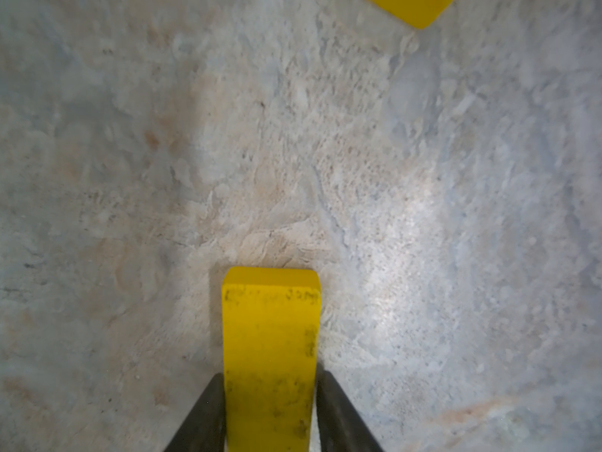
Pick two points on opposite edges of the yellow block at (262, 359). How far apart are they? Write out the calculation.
Real size ≈ 2.9 cm
Edges: (224, 359), (316, 359)
Size in pixels = 316 - 224 = 92 px
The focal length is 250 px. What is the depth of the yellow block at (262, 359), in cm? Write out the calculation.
Distance = focal length * real size / size in pixels = 250 * 2.9 / 92 = 7.9 cm
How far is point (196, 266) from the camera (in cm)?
8.6
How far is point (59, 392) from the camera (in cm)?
10.2
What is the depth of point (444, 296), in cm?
8.5
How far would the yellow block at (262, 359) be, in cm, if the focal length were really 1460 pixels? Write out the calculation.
Distance = focal length * real size / size in pixels = 1460 * 2.9 / 92 = 46.0 cm
